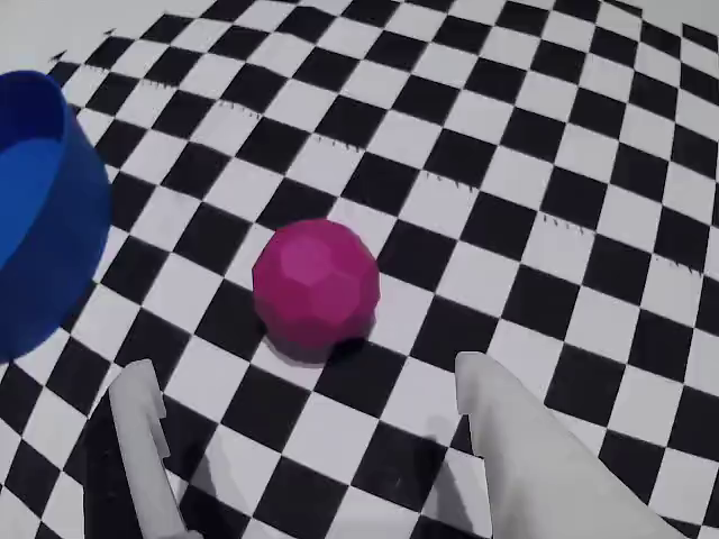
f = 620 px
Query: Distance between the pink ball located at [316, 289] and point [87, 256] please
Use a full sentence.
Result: The straight-line distance between the pink ball located at [316, 289] and point [87, 256] is 86 mm.
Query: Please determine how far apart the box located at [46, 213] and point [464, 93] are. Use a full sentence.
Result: Measured in 3D, the distance from the box located at [46, 213] to point [464, 93] is 149 mm.
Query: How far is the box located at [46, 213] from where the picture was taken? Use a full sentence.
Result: The range from the camera to the box located at [46, 213] is 148 mm.
